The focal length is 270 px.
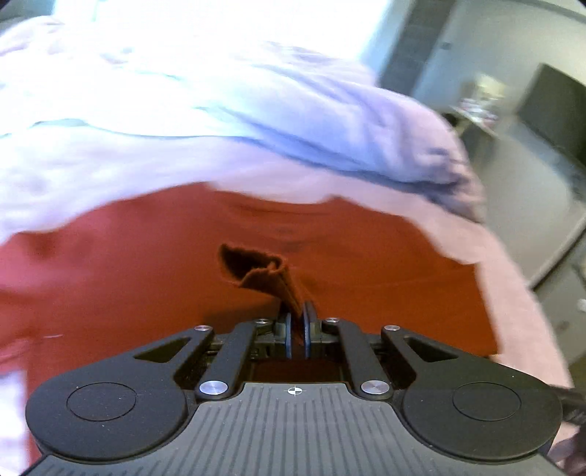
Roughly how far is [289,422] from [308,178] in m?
0.409

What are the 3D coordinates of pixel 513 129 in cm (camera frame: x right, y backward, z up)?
(164.4, -142.2, 84.3)

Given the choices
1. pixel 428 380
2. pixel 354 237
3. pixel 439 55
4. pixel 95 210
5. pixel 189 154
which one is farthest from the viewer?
pixel 439 55

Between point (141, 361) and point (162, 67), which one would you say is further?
point (162, 67)

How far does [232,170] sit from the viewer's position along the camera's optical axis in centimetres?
37.9

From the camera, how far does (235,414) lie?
0.051 meters

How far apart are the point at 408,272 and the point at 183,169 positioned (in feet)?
1.070

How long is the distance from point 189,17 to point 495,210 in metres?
2.581

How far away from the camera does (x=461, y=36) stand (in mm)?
1783

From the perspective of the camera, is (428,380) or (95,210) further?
(95,210)

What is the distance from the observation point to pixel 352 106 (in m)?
0.440

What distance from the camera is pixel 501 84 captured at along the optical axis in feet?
4.461

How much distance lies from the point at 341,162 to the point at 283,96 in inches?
6.27

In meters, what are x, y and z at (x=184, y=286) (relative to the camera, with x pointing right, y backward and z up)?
(-0.092, -0.214, -0.038)

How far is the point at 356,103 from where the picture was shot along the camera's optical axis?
44.3 cm

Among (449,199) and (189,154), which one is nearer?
(189,154)

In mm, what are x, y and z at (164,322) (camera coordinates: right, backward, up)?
(-98, -186, -61)

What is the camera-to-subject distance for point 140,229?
0.774 feet

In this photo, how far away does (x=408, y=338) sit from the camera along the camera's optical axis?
0.086 meters

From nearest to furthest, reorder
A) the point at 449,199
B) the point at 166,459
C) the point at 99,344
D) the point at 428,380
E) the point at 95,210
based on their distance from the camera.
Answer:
the point at 166,459 → the point at 428,380 → the point at 99,344 → the point at 95,210 → the point at 449,199

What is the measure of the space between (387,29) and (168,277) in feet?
13.032

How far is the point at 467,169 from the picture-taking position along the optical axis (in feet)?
1.713

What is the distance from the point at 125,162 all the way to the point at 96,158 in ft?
0.172
